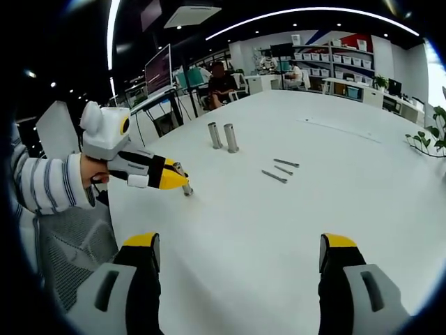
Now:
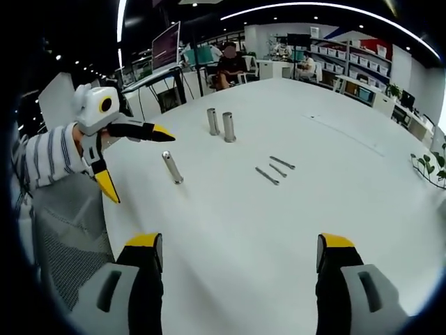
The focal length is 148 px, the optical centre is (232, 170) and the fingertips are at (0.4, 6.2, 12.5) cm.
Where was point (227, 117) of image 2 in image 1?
[228, 128]
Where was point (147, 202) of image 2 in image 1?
[158, 217]
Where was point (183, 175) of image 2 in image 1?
[192, 187]
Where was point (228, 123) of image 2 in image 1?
[230, 134]
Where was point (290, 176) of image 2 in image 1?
[296, 174]
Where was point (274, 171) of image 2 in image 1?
[280, 172]
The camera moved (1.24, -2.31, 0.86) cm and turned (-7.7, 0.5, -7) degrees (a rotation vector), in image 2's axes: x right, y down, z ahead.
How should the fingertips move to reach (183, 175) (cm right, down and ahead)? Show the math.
Match in image 1: (192, 187)
Lens distortion: small
Corrected for the turn = (192, 187) rotated by (7.7, -0.5, 7) degrees = (190, 162)
Parallax in y = 162 − 175 = -13 px
Pixels from centre = 162 − 170 = -8 px
Depth = (focal length × move down − pixels from centre × move ahead) ÷ parallax = (148 × (-2.31) − (-8) × 0.86) ÷ (-13) = (-341.88 − (-6.88)) ÷ (-13) = -335 ÷ (-13) = 25.8 cm
Right of the camera ≈ -8.9 cm
Down from the camera ≈ 0.9 cm
From the fingertips = (right, down, depth) − fingertips = (-8.9, 0.9, 25.8) − (0.4, 6.2, 12.5) = (-9.3, -5.3, 13.3) cm
Between the fingers? no
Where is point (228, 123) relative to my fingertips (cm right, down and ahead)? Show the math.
Match in image 1: (230, 134)
Lens distortion: too large to triangulate
Estimated depth ≈ 29.0 cm
Right of the camera ≈ -0.9 cm
Down from the camera ≈ -9.7 cm
From the fingertips = (right, down, depth) − fingertips = (-0.9, -9.7, 29.0) − (0.4, 6.2, 12.5) = (-1.3, -15.9, 16.5) cm
Between the fingers? no
